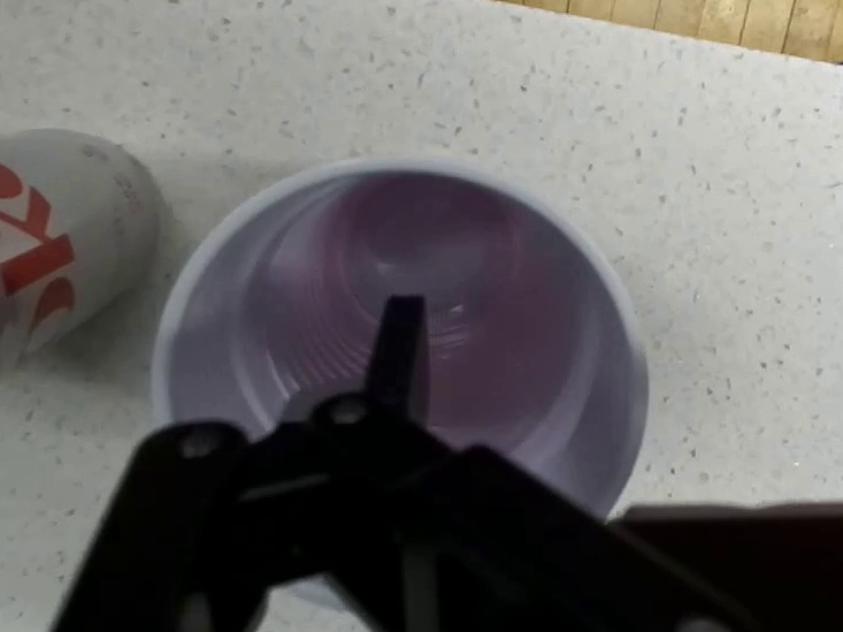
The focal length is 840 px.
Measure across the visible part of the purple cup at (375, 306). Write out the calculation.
Physical span ≈ 8.9 cm
Edge pixels: (185, 266), (645, 365)
Span in the image = √((645 - 185)² + (365 - 266)²) = 471 px
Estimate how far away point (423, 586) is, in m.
0.098
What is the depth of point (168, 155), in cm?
27.2
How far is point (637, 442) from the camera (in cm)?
17.3
